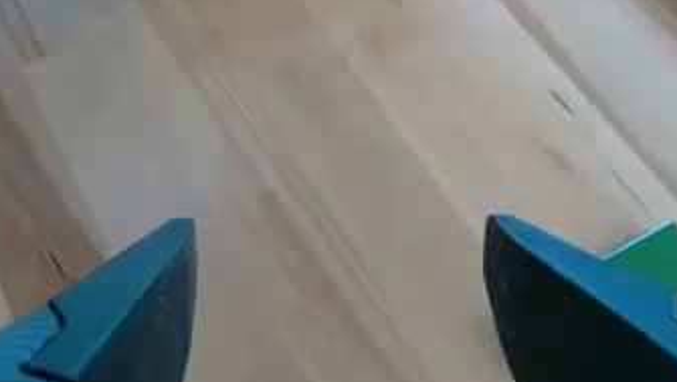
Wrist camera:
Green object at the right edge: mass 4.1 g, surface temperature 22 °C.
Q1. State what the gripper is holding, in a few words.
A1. Nothing

Q2. please estimate depth for the spot at pixel 281,352
Answer in a sentence.
A2. The camera is 25.9 centimeters from the spot at pixel 281,352.

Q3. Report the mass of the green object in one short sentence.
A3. The green object has a mass of 4.1 g.

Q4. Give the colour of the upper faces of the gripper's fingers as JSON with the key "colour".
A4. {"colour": "blue"}

Q5. From this vantage point, how far off is the small green block at pixel 657,257? Tell me briefly.
A5. Maybe 27.6 centimeters.

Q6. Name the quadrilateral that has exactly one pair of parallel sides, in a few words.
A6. A trapezium (or trapezoid)

Q7. Which is more close to camera, the spot at pixel 37,288 or the spot at pixel 572,358? Answer in a sentence.
A7. The spot at pixel 572,358 is closer to the camera.

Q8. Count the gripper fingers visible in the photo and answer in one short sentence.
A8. There are two gripper fingers visible.

